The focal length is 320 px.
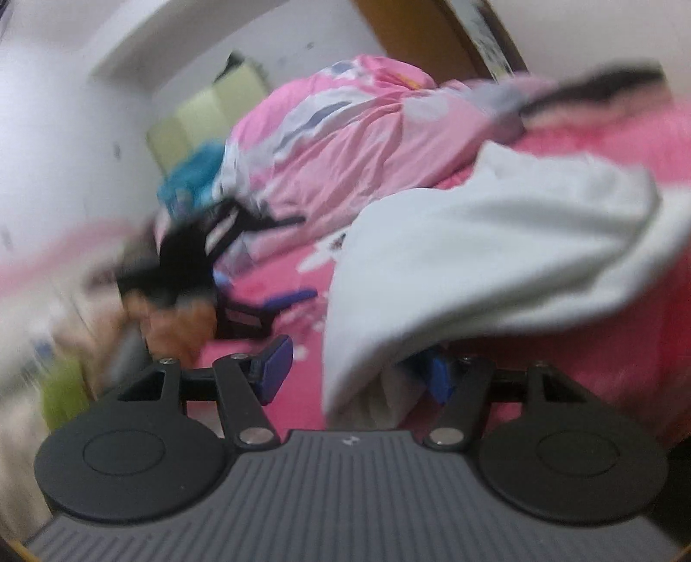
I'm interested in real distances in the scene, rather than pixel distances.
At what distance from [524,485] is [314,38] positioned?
10.129 feet

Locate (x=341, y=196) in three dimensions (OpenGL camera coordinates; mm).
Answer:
(-21, 148, -663)

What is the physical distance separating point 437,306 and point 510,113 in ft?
2.144

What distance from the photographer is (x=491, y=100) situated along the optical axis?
1.955 ft

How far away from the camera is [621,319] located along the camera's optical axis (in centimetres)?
11.5

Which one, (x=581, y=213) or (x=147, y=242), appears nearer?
(x=581, y=213)

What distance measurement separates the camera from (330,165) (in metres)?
0.724

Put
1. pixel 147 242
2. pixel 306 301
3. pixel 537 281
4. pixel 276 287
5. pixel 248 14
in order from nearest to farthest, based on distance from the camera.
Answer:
pixel 537 281
pixel 306 301
pixel 276 287
pixel 147 242
pixel 248 14

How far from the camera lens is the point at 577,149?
13.81 inches

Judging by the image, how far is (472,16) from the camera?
6.762ft

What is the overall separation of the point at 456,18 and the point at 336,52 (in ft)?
3.760

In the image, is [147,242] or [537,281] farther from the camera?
[147,242]

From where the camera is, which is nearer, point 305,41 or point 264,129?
point 264,129

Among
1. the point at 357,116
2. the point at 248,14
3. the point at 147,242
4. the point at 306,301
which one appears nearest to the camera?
the point at 306,301

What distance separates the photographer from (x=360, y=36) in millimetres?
2277

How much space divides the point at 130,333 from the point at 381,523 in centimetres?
23.2

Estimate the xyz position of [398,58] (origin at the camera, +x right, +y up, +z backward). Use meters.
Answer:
(0.374, 1.674, -2.185)

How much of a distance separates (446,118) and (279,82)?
96.35 inches

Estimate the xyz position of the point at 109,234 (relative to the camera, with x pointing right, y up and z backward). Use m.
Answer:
(-1.350, 0.178, -1.422)

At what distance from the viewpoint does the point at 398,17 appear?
2071mm

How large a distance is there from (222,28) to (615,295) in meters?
3.363

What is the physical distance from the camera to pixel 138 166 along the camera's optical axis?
2.004 metres

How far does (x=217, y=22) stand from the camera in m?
2.194
